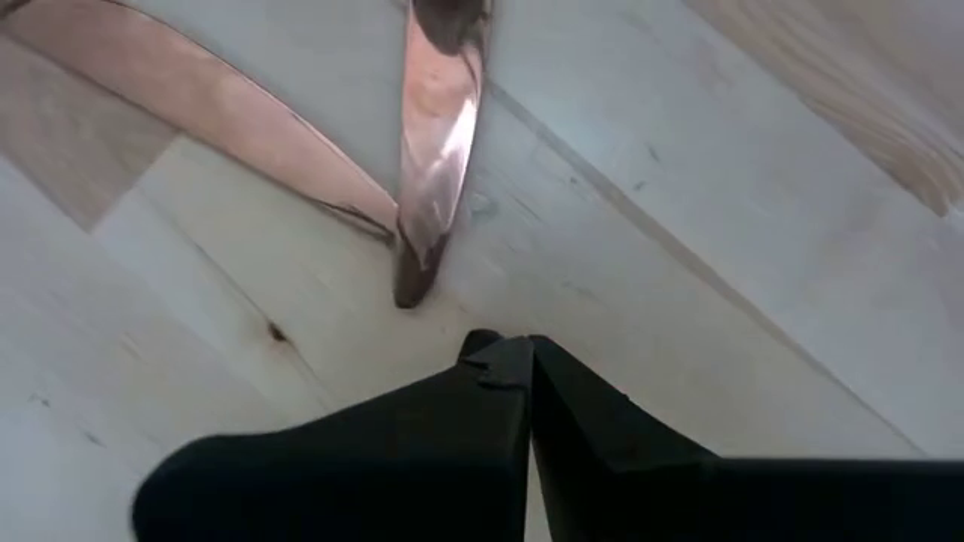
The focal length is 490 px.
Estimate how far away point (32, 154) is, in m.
0.113
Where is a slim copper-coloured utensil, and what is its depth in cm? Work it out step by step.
Location: (443, 88)
Endpoints: (402, 150), (469, 155)
Apparent size = √((469 − 402)² + (155 − 150)²) = 67 px
Real size ≈ 1.5 cm
Distance = focal length × real size ÷ apparent size = 490 × 1.5 ÷ 67 = 11.0 cm
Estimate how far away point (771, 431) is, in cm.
11.1
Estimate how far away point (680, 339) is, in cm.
11.2
